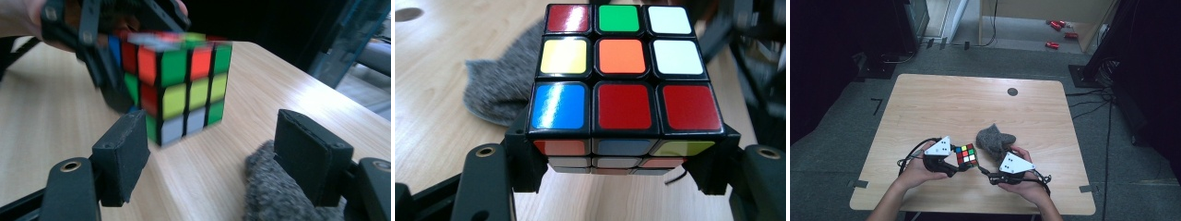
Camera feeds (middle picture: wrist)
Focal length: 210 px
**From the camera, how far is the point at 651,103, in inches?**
~2.6 in

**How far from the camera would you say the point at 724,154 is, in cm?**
~7.0 cm

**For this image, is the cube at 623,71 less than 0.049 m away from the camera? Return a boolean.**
false

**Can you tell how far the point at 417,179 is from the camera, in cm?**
~16.7 cm

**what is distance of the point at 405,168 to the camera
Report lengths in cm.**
~17.3 cm

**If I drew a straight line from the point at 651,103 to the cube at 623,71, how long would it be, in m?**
~0.014 m

